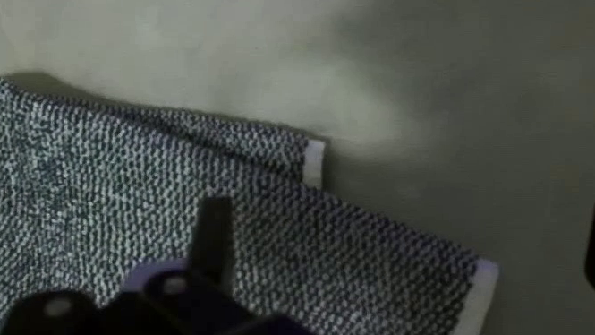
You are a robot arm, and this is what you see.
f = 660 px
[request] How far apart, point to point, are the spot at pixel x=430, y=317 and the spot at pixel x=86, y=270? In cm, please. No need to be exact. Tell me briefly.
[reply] My estimate is 13 centimetres.
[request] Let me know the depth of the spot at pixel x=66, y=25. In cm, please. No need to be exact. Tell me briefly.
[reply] Somewhere near 32 centimetres.
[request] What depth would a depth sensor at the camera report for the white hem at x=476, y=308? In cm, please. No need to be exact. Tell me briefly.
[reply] That's 23 centimetres.
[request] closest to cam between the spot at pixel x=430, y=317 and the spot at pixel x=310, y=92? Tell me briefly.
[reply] That would be the spot at pixel x=430, y=317.
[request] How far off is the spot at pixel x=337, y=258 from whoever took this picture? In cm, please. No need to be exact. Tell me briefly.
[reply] Around 24 centimetres.
